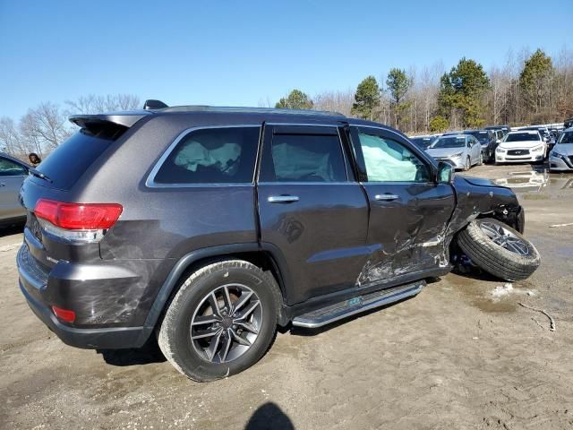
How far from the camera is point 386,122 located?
5866 cm

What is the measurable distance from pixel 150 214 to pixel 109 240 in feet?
0.93

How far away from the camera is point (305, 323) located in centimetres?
319

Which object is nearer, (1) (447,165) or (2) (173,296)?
(2) (173,296)

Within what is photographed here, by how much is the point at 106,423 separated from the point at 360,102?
2180 inches

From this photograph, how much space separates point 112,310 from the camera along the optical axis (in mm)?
2582

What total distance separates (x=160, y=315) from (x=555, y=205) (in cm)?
1008

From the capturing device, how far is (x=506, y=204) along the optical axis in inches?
192

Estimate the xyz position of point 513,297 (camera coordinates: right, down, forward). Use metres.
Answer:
(2.36, 0.86, 4.35)

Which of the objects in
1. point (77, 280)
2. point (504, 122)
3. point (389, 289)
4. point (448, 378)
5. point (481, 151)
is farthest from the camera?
point (504, 122)

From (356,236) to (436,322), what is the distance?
1194 mm

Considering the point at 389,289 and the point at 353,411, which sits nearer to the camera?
the point at 353,411

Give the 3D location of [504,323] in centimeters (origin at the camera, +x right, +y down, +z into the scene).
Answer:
(196, 98, 376)

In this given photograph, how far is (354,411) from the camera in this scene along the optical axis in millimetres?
2625

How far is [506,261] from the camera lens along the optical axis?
445cm

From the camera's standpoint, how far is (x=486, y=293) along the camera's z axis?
4.51 metres

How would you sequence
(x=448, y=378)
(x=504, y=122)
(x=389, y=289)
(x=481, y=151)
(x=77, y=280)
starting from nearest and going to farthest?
(x=77, y=280)
(x=448, y=378)
(x=389, y=289)
(x=481, y=151)
(x=504, y=122)

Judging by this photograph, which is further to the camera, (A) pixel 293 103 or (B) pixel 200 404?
(A) pixel 293 103

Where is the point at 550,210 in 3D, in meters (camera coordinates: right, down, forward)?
(5.82, -0.11, 9.23)

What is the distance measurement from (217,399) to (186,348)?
39 centimetres

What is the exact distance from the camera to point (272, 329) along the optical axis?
125 inches

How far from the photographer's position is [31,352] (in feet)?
11.5

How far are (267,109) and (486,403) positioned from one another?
268 cm
